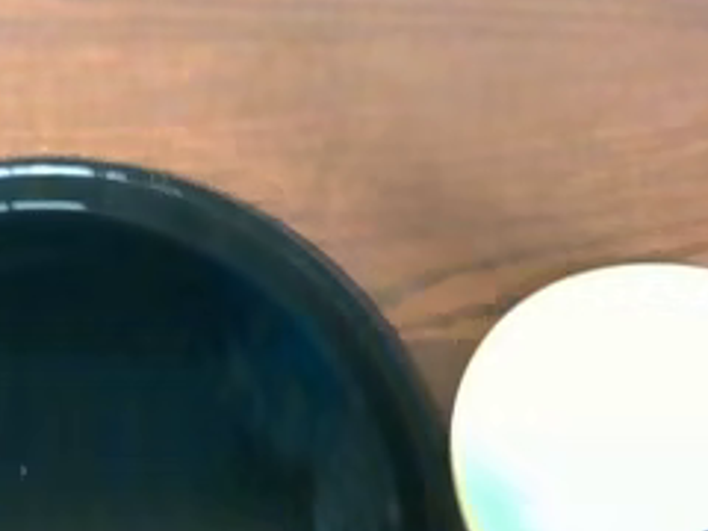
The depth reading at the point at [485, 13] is 57 cm.
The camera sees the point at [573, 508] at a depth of 40 cm.
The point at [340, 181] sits 49 cm from the camera.
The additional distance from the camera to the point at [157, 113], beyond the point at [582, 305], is 7 cm.
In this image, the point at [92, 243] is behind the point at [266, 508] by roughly 6 cm.
